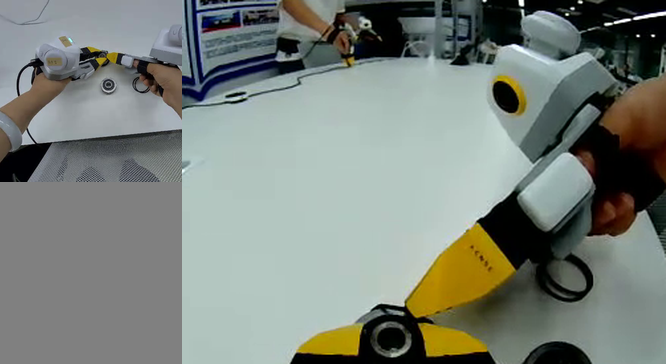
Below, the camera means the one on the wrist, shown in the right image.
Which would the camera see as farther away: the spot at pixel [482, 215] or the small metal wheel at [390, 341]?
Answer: The spot at pixel [482, 215]
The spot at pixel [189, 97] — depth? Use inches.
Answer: 58.2 in
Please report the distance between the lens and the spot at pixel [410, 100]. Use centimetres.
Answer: 58.4 cm
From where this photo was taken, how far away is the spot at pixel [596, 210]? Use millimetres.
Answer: 134 mm
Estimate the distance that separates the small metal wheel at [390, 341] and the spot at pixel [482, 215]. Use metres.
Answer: 0.146 m
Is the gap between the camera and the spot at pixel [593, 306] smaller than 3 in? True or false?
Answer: False
